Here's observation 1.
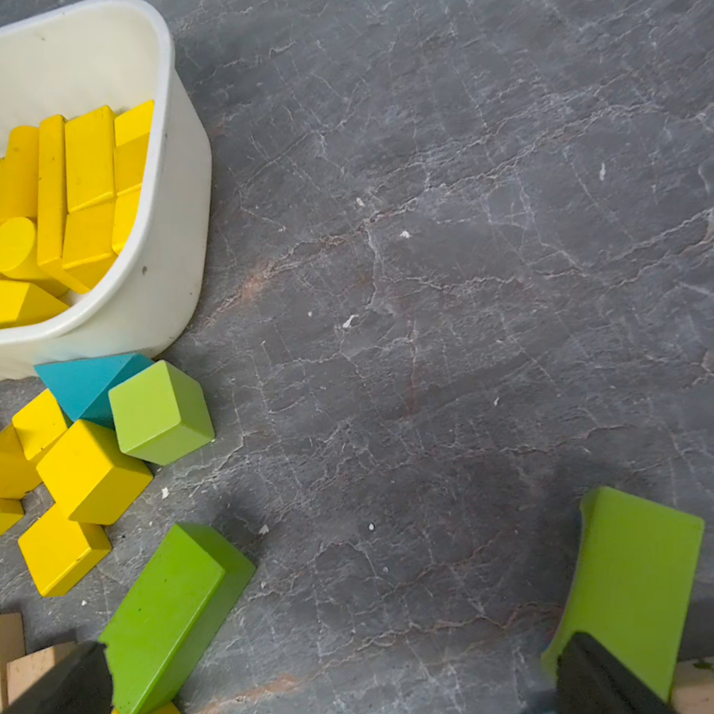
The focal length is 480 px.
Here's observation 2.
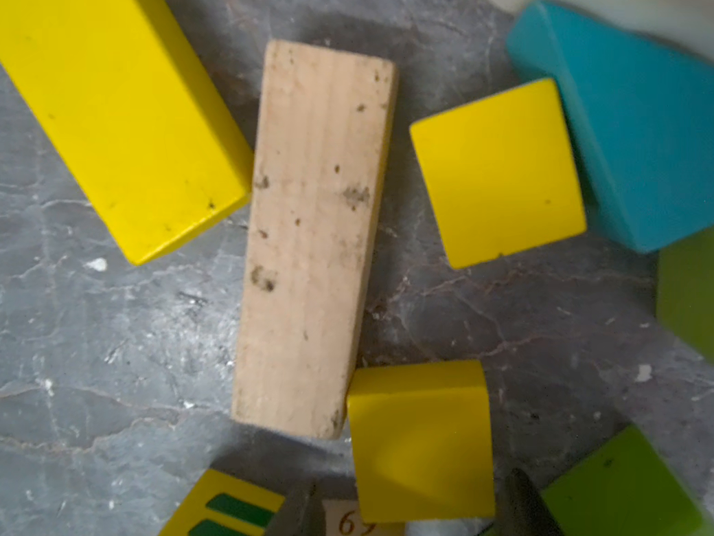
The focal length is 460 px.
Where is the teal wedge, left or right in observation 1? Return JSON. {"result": "left"}
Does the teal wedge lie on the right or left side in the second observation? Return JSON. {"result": "right"}
